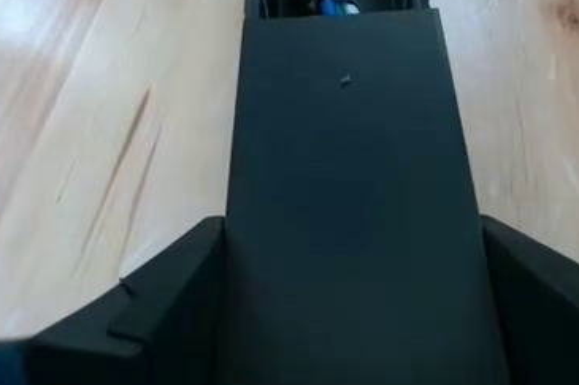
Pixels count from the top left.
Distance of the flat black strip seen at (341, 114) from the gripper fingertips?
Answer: 3.0 cm
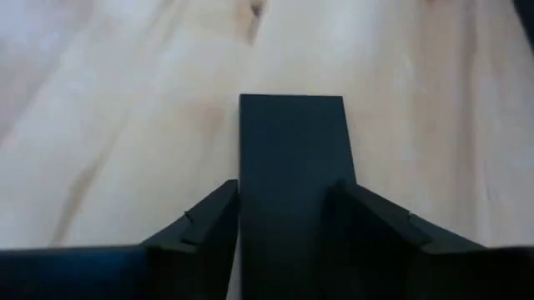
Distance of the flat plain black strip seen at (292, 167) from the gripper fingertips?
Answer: 1.1 cm
